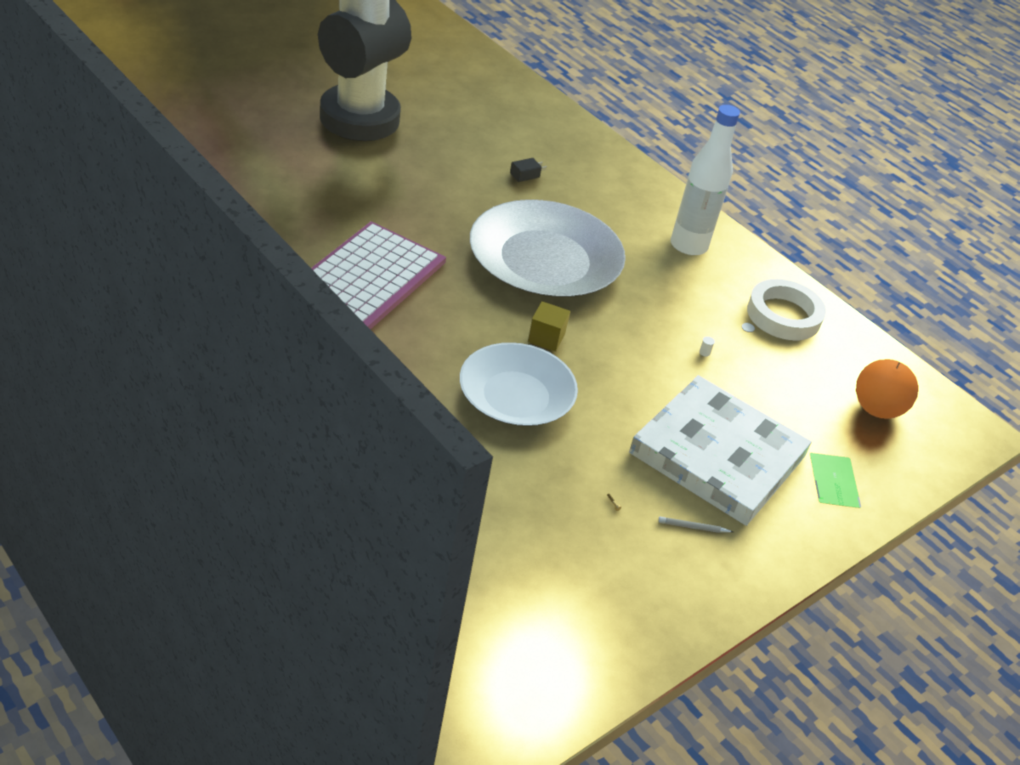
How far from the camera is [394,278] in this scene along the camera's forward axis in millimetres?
1658

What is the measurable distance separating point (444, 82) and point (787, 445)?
956mm

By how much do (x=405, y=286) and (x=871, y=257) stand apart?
1.83 meters

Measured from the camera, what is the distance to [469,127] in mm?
1996

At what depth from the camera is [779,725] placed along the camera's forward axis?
205.1 centimetres

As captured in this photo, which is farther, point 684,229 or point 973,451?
point 684,229

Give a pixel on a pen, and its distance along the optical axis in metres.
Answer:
(693, 525), 1.414 metres

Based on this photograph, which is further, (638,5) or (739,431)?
(638,5)

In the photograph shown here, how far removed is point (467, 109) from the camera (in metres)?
2.04

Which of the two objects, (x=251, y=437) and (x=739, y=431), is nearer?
(x=251, y=437)

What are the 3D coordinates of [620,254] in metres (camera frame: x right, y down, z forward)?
(0.161, -0.186, 1.756)

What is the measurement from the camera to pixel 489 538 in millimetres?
1364

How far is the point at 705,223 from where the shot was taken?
1783 mm

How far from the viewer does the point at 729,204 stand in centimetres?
320.9

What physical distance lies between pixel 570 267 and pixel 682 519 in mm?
475

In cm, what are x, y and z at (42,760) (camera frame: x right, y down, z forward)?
(-70.5, 57.0, 182.3)

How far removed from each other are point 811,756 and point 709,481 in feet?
2.67

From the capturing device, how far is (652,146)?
132.61 inches
